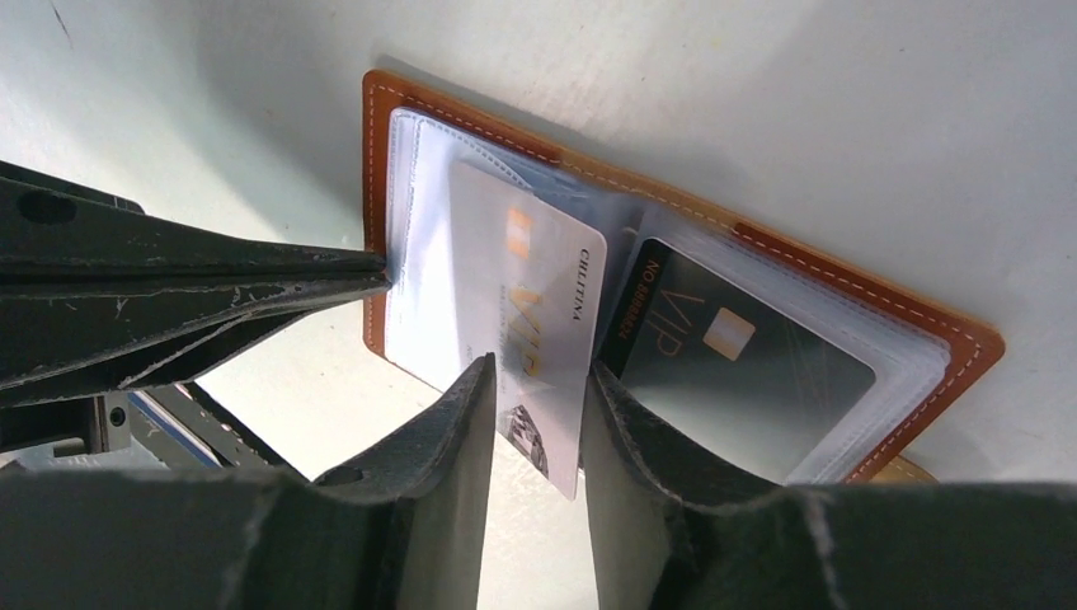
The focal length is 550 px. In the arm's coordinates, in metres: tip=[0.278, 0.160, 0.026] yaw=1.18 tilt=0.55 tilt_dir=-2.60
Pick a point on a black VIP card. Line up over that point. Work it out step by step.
Black VIP card: pixel (738, 375)
Spot straight below the gripper: (539, 364)
Error right in the image ≈ 0.050 m
Error up in the image ≈ 0.014 m (measured parallel to the ground, though from here the point appears below the landing spot)
Image right, in the arm's axes = (cos(yaw), sin(yaw)) = (cos(1.18), sin(1.18)) = (0.381, 0.925)
Image up, in the arm's axes = (-sin(yaw), cos(yaw)) = (-0.925, 0.381)
Move = error right * image right + error up * image up = 0.050 * (0.381, 0.925) + 0.014 * (-0.925, 0.381) = (0.006, 0.052) m
Target = tip + move = (0.278, 0.160) + (0.006, 0.052) = (0.284, 0.212) m
Distance to move = sqrt(0.006^2 + 0.052^2) = 0.052 m
Lined up before moving (within 0.02 m)? 0.052 >= 0.02, so no
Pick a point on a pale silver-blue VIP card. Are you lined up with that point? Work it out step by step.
Pale silver-blue VIP card: pixel (528, 253)
Spot straight below the gripper: (539, 364)
Error right in the image ≈ -0.005 m
Error up in the image ≈ 0.031 m
Image right, in the arm's axes = (cos(yaw), sin(yaw)) = (cos(1.18), sin(1.18)) = (0.381, 0.925)
Image up, in the arm's axes = (-sin(yaw), cos(yaw)) = (-0.925, 0.381)
Move = error right * image right + error up * image up = -0.005 * (0.381, 0.925) + 0.031 * (-0.925, 0.381) = (-0.031, 0.007) m
Target = tip + move = (0.278, 0.160) + (-0.031, 0.007) = (0.247, 0.167) m
Distance to move = sqrt((-0.031)^2 + 0.007^2) = 0.032 m
Lined up (within 0.02 m)? 0.032 >= 0.02, so no
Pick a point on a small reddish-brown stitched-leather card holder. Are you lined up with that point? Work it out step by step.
Small reddish-brown stitched-leather card holder: pixel (921, 350)
Spot straight below the gripper: (539, 364)
Error right in the image ≈ 0.082 m
Error up in the image ≈ 0.029 m
Image right, in the arm's axes = (cos(yaw), sin(yaw)) = (cos(1.18), sin(1.18)) = (0.381, 0.925)
Image up, in the arm's axes = (-sin(yaw), cos(yaw)) = (-0.925, 0.381)
Move = error right * image right + error up * image up = 0.082 * (0.381, 0.925) + 0.029 * (-0.925, 0.381) = (0.004, 0.087) m
Target = tip + move = (0.278, 0.160) + (0.004, 0.087) = (0.282, 0.247) m
Distance to move = sqrt(0.004^2 + 0.087^2) = 0.087 m
Lined up (within 0.02 m)? 0.087 >= 0.02, so no
